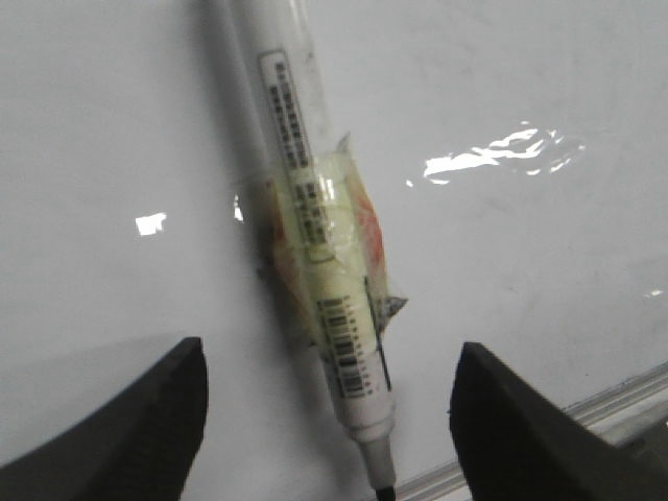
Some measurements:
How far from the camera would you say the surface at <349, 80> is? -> 13.2 centimetres.
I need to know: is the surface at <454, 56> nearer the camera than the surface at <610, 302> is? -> Yes.
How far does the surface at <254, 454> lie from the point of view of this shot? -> 12.8 centimetres.
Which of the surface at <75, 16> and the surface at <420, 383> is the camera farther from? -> The surface at <420, 383>.
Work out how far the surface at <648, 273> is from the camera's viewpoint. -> 18.6 centimetres.
